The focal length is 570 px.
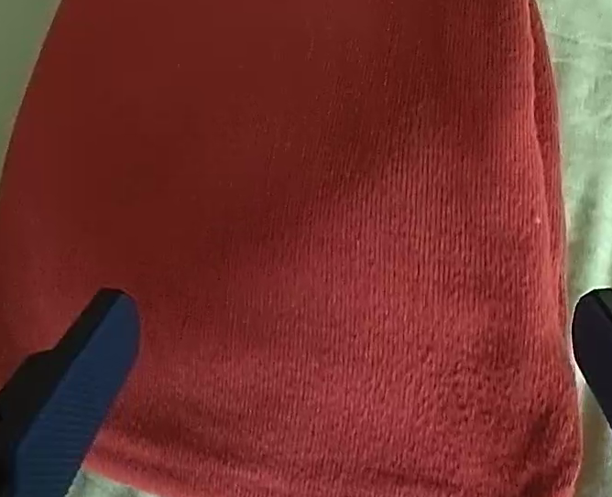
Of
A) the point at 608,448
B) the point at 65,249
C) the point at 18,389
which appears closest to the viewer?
the point at 18,389

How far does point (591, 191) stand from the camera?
0.602 ft

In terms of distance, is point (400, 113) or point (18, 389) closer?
point (18, 389)

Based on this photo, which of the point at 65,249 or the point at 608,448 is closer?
the point at 608,448

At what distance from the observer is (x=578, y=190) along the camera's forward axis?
0.18 meters

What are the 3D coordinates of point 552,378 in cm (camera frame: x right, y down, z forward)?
(6.6, 3.8, 14.2)

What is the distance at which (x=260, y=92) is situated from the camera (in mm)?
180

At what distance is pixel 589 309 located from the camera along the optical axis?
3.95 inches

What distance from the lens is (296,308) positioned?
168 millimetres

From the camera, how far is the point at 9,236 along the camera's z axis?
194 millimetres

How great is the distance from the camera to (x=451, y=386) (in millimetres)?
154

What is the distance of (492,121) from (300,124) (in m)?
0.06

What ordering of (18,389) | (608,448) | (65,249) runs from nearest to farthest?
(18,389), (608,448), (65,249)

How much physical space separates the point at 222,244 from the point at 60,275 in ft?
0.20

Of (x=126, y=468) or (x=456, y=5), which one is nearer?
(x=456, y=5)

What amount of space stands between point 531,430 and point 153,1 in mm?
206

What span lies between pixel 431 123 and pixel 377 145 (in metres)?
0.02

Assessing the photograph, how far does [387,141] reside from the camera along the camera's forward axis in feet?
0.53

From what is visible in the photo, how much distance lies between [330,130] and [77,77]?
11.4 cm

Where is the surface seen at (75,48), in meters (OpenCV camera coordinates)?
(-0.100, -0.081, 0.215)

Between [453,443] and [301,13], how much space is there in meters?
0.15

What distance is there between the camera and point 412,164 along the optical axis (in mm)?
158

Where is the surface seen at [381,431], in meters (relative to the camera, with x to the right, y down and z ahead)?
(0.021, 0.055, 0.161)
